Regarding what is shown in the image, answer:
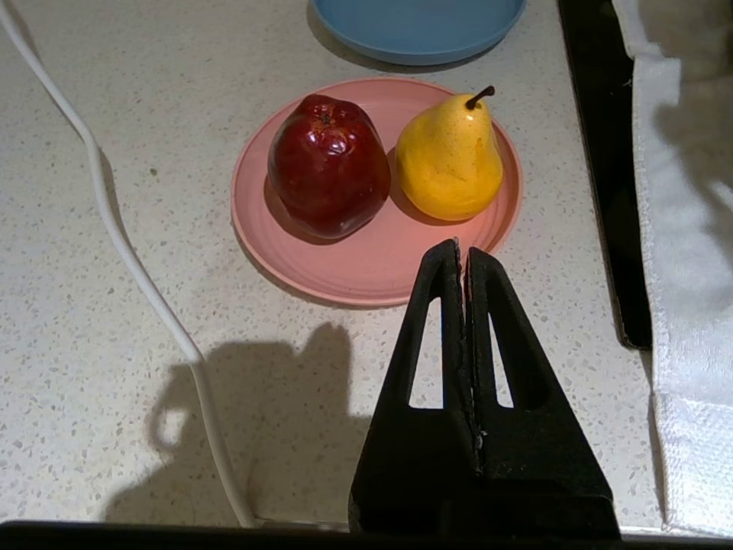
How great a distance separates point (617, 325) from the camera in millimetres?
298

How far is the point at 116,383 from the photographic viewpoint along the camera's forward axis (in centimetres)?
29.2

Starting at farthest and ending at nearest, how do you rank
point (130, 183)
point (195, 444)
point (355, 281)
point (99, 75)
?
point (99, 75)
point (130, 183)
point (355, 281)
point (195, 444)

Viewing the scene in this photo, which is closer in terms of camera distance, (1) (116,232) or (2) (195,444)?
(2) (195,444)

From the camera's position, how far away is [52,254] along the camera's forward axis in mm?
339

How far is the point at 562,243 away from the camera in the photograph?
1.086ft

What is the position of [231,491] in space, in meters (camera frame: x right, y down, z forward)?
(-0.068, 0.110, 0.257)

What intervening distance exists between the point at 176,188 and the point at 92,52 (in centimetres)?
17.9

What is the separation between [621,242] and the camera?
0.32m

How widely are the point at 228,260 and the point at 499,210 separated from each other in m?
0.18

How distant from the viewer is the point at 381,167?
0.29 meters

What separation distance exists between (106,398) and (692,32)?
530mm

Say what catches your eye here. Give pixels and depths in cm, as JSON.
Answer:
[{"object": "pink plate", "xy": [369, 268], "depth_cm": 31.7}, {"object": "apple", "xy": [328, 163], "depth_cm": 27.1}]

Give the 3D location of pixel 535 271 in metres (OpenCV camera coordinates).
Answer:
(0.111, -0.002, 0.320)

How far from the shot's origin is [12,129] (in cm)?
39.7

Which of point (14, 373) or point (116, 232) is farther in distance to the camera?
point (116, 232)

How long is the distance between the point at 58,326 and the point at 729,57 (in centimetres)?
53.9

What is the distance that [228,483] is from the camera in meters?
0.26
